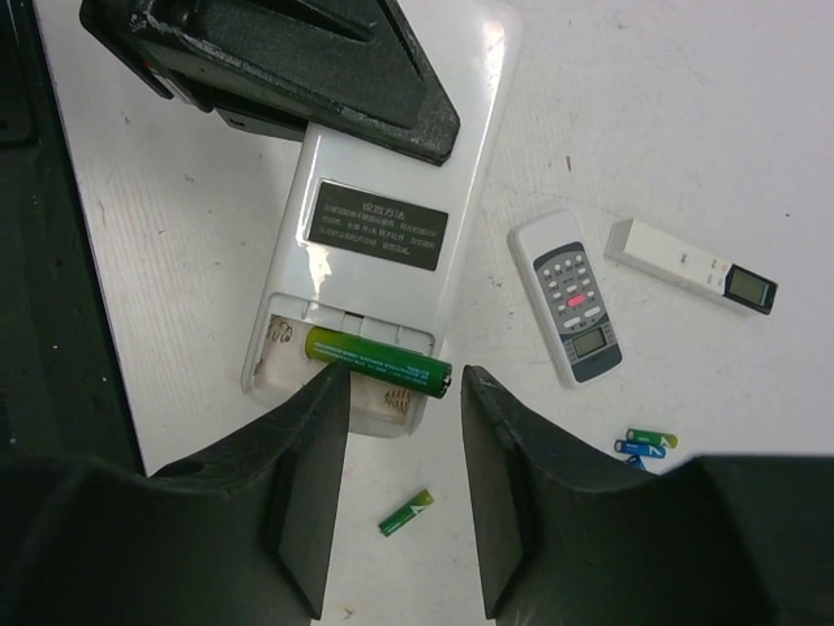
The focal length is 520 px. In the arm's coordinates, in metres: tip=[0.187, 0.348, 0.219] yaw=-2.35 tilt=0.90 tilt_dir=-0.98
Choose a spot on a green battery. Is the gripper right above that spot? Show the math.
Green battery: pixel (398, 365)
Where the gripper would land: (404, 375)
Gap right in the picture ≈ -0.005 m
Gap up in the picture ≈ 0.004 m
Picture right, in the arm's axes = (cos(yaw), sin(yaw)) = (cos(-2.35), sin(-2.35)) = (-0.703, -0.711)
Picture up, in the arm's axes = (-sin(yaw), cos(yaw)) = (0.711, -0.703)
Move = gap right × picture right + gap up × picture up = -0.005 × (-0.703, -0.711) + 0.004 × (0.711, -0.703) = (0.006, 0.001) m
Target = tip + move = (0.187, 0.348) + (0.006, 0.001) = (0.193, 0.349) m
Length of the move = √(0.006² + 0.001²) = 0.006 m
Lined up (within 0.02 m)? 0.006 < 0.02, so yes
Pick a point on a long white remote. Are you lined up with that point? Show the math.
Long white remote: pixel (560, 281)
Where the gripper would land: (404, 375)
Gap right in the picture ≈ 0.168 m
Gap up in the picture ≈ 0.044 m
Picture right, in the arm's axes = (cos(yaw), sin(yaw)) = (cos(-2.35), sin(-2.35)) = (-0.703, -0.711)
Picture up, in the arm's axes = (-sin(yaw), cos(yaw)) = (0.711, -0.703)
Move = gap right × picture right + gap up × picture up = 0.168 × (-0.703, -0.711) + 0.044 × (0.711, -0.703) = (-0.087, -0.150) m
Target = tip + move = (0.187, 0.348) + (-0.087, -0.150) = (0.100, 0.198) m
Length of the move = √((-0.087)² + (-0.150)²) = 0.173 m
Lined up (within 0.02 m)? 0.173 ≥ 0.02, so no
